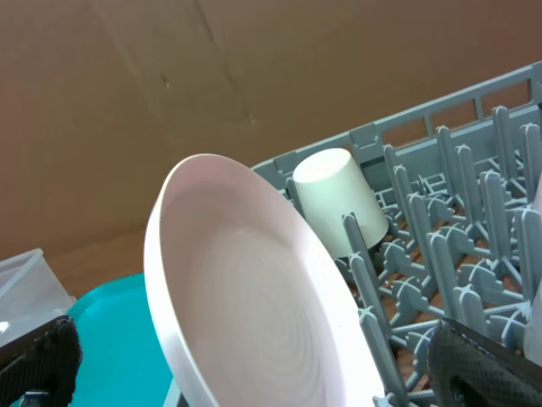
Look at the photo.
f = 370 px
Prompt: What's the depth to the plate seen at <246, 295>?
Response: That's 20.8 cm.

Prompt: Distance of the surface at <456, 213> from the lens?
Response: The surface at <456, 213> sits about 37.7 cm away.

Prompt: Range to the surface at <453, 91>?
Response: Around 54.8 cm.

Prompt: Is the surface at <178, 228> in front of the surface at <47, 370>, as seen from the camera?
Response: no

Prompt: Report the depth difference of the surface at <273, 54> with respect to the surface at <398, 206>.
Response: My estimate is 13.7 cm.

Prompt: Along the viewing direction, how far away is the surface at <470, 375>?
Response: It's roughly 8.0 cm from the lens.

Prompt: Tell me how far it is between the plate seen at <246, 295> and the surface at <273, 54>.
Response: Around 43.8 cm.

